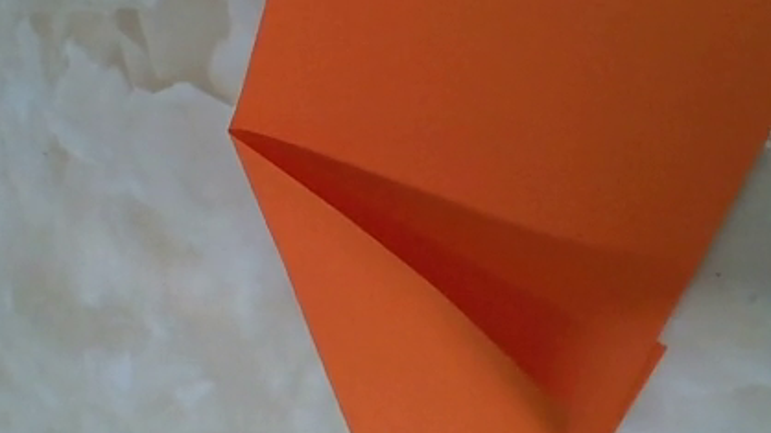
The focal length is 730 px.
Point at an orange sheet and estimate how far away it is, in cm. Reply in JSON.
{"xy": [552, 6], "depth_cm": 12.7}
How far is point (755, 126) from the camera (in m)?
0.11
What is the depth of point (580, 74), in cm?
12.6
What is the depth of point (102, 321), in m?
0.21
